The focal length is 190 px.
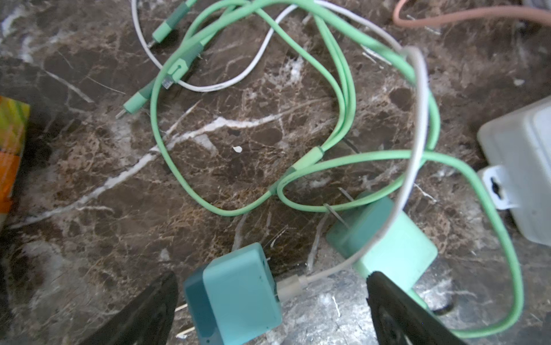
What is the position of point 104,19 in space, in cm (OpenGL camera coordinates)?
(-12.5, 10.6, -14.3)

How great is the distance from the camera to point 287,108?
0.137 m

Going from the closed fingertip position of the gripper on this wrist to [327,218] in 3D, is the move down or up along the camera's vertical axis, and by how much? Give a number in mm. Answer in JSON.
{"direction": "up", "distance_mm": 22}

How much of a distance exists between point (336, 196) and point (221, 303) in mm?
91

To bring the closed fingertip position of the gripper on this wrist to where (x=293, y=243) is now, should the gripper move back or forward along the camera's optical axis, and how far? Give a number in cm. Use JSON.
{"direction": "forward", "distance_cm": 3.6}

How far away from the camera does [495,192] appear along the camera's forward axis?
0.423ft

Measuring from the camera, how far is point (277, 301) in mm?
109

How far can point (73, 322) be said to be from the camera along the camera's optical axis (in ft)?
0.416

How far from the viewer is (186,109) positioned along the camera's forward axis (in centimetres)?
13.8

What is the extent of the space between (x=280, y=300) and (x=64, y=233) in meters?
0.150

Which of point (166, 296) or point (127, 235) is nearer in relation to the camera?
point (166, 296)

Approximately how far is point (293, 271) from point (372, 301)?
0.164ft

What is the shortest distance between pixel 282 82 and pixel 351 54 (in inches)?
2.13

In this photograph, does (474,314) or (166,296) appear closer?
(166,296)

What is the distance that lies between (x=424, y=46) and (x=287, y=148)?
0.405 feet

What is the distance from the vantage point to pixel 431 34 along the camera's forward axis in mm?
142

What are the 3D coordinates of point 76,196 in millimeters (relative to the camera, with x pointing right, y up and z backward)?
(-136, -15, -133)

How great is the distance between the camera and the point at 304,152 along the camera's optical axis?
0.135 meters

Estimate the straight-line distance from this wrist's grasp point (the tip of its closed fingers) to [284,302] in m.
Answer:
0.046

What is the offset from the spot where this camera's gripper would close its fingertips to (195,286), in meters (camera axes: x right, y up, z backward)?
(-0.041, -0.007, -0.010)

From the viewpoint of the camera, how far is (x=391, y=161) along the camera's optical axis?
0.441 feet

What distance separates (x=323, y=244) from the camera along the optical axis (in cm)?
13.0

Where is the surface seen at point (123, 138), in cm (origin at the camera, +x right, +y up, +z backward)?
(-10.6, 2.2, -13.6)

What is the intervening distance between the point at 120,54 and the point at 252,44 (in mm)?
97
